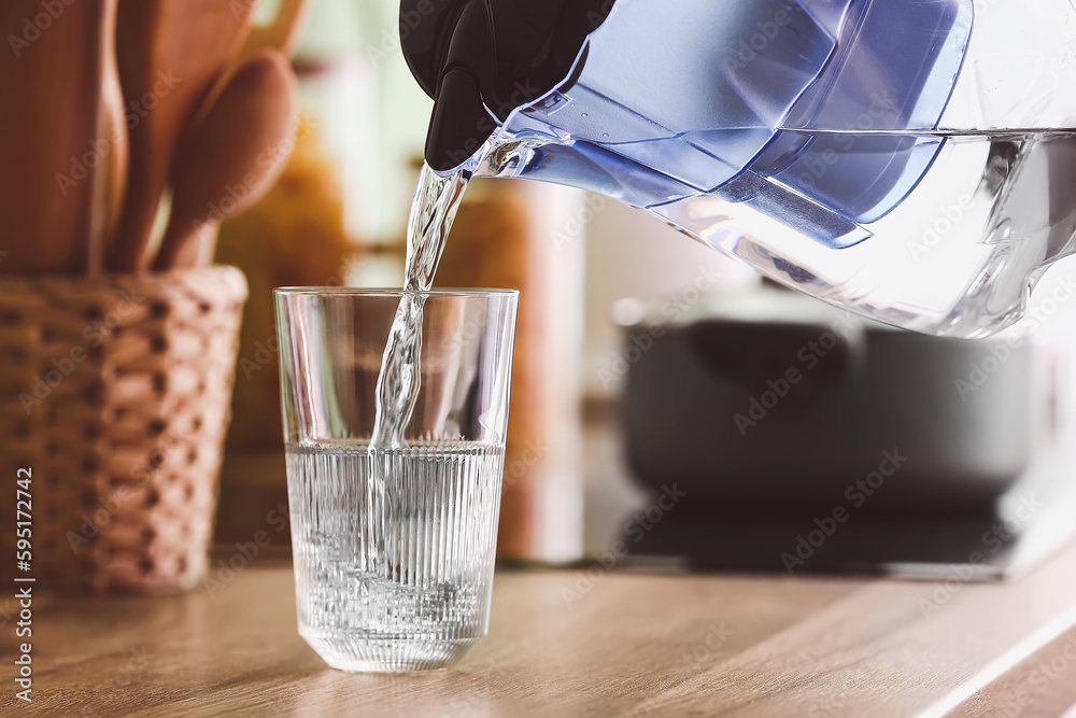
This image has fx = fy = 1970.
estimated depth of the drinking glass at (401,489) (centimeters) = 64
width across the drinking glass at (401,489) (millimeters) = 69
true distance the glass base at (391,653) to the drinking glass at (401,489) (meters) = 0.05
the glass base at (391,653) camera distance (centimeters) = 64
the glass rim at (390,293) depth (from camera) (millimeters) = 640
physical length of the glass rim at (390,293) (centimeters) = 8
